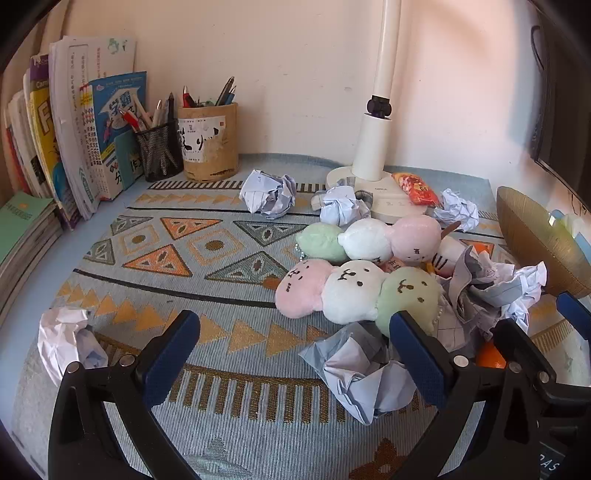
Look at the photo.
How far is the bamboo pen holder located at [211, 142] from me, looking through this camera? 29.1 centimeters
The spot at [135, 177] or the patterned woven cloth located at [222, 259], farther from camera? The spot at [135, 177]
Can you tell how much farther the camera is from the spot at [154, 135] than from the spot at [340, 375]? 19.3 centimeters
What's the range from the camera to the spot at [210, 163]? 31.1 centimeters
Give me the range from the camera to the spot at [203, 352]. 13.7 centimeters
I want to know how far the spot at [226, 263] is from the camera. 20.4 centimeters
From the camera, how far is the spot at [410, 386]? 9.0 centimeters
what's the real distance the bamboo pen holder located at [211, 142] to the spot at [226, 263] 19.7 centimeters
